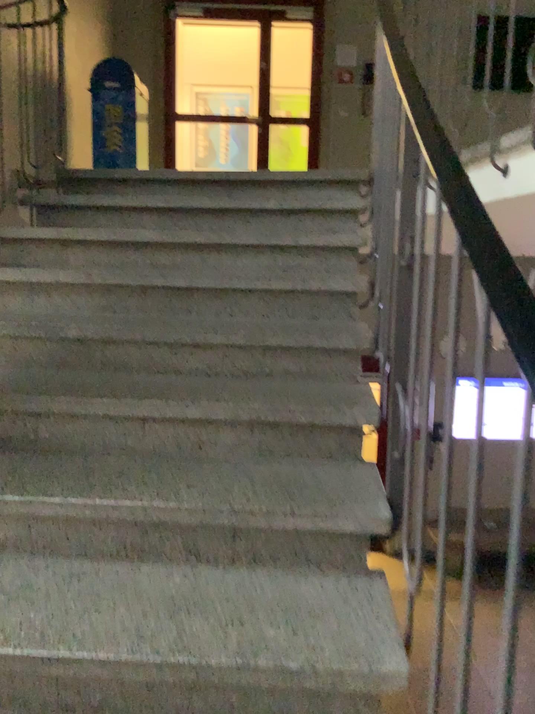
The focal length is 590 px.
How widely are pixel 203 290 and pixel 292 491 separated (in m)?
1.08

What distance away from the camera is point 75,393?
1.83m

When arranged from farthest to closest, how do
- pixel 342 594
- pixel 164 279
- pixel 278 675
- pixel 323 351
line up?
pixel 164 279, pixel 323 351, pixel 342 594, pixel 278 675

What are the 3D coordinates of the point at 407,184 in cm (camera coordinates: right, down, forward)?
(32, -38, 136)

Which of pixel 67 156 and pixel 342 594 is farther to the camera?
pixel 67 156

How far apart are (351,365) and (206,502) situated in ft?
2.32

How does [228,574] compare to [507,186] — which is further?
[507,186]

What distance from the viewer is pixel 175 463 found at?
1.61m

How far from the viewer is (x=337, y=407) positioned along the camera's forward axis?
62.8 inches

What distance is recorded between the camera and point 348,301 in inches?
87.7

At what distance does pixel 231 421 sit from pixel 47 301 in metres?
1.05

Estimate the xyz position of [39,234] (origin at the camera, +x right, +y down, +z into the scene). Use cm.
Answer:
(-102, -52, 266)

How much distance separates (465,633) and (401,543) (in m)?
0.40

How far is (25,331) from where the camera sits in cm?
207

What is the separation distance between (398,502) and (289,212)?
1.61m

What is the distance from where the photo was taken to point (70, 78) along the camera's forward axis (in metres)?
3.46

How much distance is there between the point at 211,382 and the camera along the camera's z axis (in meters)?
1.83

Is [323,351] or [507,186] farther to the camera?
[507,186]

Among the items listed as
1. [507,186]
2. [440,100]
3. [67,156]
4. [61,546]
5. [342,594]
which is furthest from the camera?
[67,156]

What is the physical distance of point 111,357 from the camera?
6.45 ft

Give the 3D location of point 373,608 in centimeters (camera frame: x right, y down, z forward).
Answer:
(22, 54, 124)

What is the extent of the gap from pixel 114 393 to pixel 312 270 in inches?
37.7

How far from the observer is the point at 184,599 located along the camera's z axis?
1242 mm
